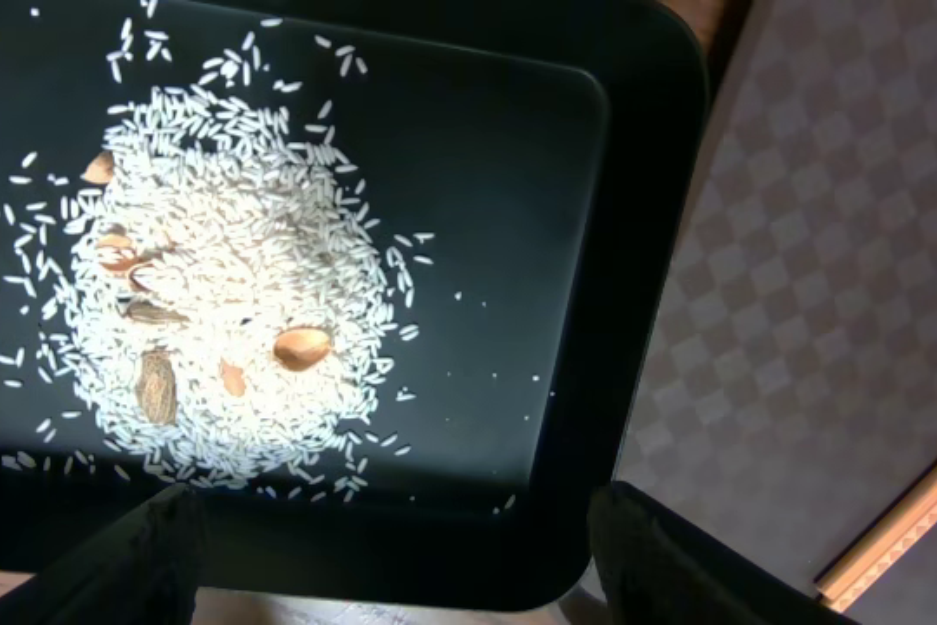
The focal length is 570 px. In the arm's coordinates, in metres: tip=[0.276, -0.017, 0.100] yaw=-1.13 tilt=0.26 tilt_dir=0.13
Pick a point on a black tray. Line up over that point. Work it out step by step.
Black tray: pixel (422, 549)
Where the gripper would land: (368, 348)
Gap right in the image ≈ 0.020 m
Gap up in the image ≈ -0.073 m
Image right, in the arm's axes = (cos(yaw), sin(yaw)) = (cos(-1.13), sin(-1.13)) = (0.427, -0.904)
Image up, in the arm's axes = (-sin(yaw), cos(yaw)) = (0.904, 0.427)
Move = gap right × image right + gap up × image up = 0.020 × (0.427, -0.904) + (-0.073) × (0.904, 0.427) = (-0.057, -0.049) m
Goal = tip + move = (0.276, -0.017) + (-0.057, -0.049) = (0.219, -0.066) m
Length of the move = √((-0.057)² + (-0.049)²) = 0.075 m
Already lined up (within 0.02 m)? 0.075 ≥ 0.02, so no
